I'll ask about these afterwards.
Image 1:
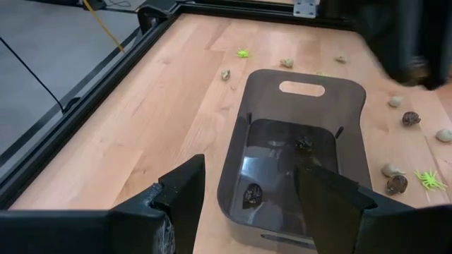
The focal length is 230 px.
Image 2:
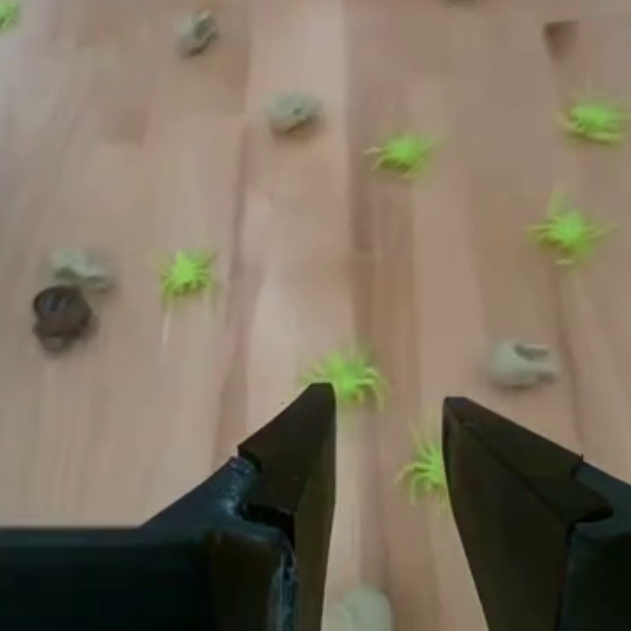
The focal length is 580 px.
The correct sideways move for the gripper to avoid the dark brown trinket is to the right.
